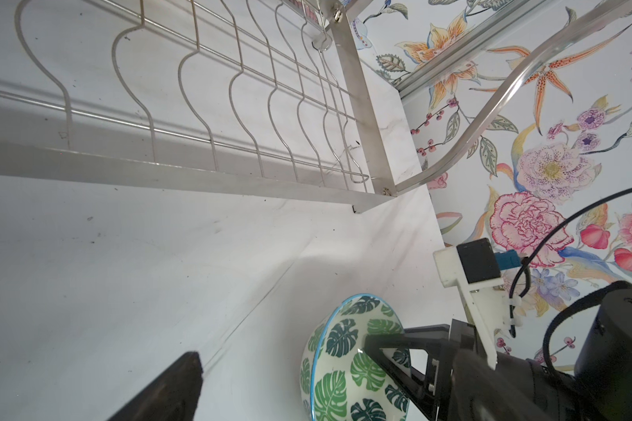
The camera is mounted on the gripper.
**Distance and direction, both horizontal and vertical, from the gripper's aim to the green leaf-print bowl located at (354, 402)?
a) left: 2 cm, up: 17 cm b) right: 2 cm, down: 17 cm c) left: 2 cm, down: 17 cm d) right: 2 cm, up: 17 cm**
b) right: 2 cm, down: 17 cm

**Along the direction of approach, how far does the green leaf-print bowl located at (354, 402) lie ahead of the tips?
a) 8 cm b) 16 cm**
a) 8 cm

